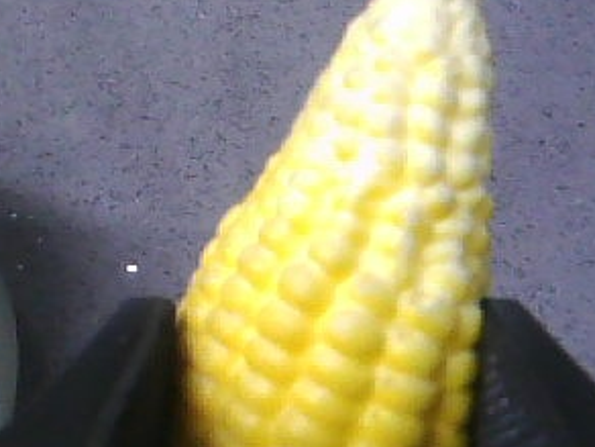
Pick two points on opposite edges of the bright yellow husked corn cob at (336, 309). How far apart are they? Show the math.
True span ≈ 3.3 cm
Edge pixels: (190, 289), (477, 330)
Span in the image = sqrt((477 - 190)^2 + (330 - 289)^2) = 290 px
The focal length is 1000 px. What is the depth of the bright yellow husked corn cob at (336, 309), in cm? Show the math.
Depth = focal length * true span / span in the image = 1000 * 3.3 / 290 = 11.4 cm
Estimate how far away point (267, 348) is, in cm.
10.5
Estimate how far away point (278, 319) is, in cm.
10.6
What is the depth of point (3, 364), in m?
0.432
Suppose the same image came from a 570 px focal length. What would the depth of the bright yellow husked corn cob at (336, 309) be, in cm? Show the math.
Depth = focal length * true span / span in the image = 570 * 3.3 / 290 = 6.5 cm
